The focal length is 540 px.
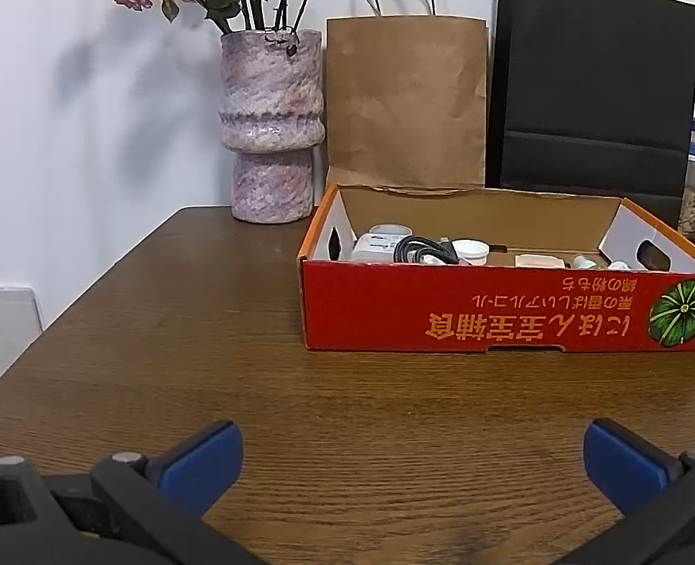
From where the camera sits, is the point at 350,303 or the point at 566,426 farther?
the point at 350,303

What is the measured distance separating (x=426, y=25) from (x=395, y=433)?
52.2 cm

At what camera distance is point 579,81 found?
0.570 m

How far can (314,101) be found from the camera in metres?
0.634

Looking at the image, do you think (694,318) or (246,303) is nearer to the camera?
(694,318)

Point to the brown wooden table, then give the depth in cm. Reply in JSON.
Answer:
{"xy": [345, 409], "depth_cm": 32.9}

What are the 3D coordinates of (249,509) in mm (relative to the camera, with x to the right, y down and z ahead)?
(-52, 114, 252)

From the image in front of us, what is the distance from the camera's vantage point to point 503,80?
607mm

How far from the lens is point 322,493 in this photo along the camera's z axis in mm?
262

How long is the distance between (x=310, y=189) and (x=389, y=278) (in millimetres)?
366

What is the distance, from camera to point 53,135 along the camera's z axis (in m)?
0.767

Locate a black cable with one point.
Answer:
[424, 249]

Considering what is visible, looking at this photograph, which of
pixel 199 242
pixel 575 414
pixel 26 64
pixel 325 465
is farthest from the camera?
pixel 26 64

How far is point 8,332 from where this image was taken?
91.5 cm

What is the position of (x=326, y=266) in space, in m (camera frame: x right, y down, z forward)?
(-0.014, -0.011, 0.361)

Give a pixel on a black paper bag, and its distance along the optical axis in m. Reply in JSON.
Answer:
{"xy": [593, 93], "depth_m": 0.573}

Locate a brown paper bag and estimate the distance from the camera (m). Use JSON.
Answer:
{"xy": [406, 100], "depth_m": 0.647}

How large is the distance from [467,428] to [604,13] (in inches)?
20.81

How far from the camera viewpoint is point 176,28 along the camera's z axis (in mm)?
693

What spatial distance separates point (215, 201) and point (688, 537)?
0.785 metres

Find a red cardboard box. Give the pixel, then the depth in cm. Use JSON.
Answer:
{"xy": [510, 309], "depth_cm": 36.5}

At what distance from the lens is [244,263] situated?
55.9 cm
